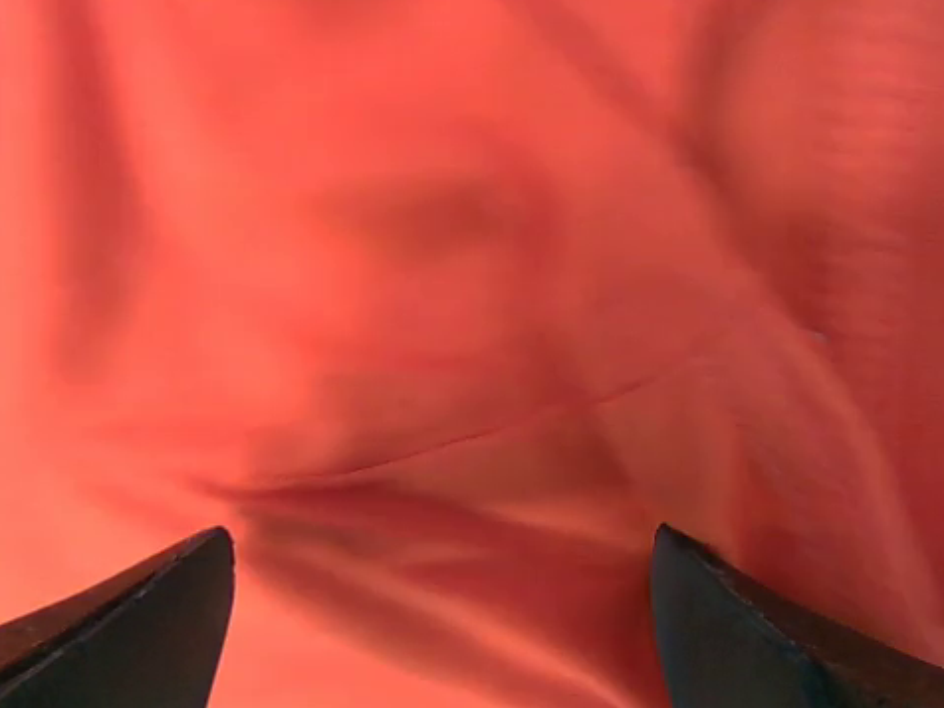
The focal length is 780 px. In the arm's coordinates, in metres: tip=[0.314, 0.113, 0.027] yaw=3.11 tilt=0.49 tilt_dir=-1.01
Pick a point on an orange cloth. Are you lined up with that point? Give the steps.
Orange cloth: pixel (439, 288)
Where the gripper would land: (454, 523)
Error right in the image ≈ -0.003 m
Error up in the image ≈ 0.048 m
Image right, in the arm's axes = (cos(yaw), sin(yaw)) = (cos(3.11), sin(3.11)) = (-1.000, 0.032)
Image up, in the arm's axes = (-sin(yaw), cos(yaw)) = (-0.032, -1.000)
Move = error right * image right + error up * image up = -0.003 * (-1.000, 0.032) + 0.048 * (-0.032, -1.000) = (0.001, -0.048) m
New position = tip + move = (0.314, 0.113) + (0.001, -0.048) = (0.315, 0.065) m
Distance to move = sqrt(0.001^2 + (-0.048)^2) = 0.048 m
Lined up (within 0.02 m)? 0.048 >= 0.02, so no
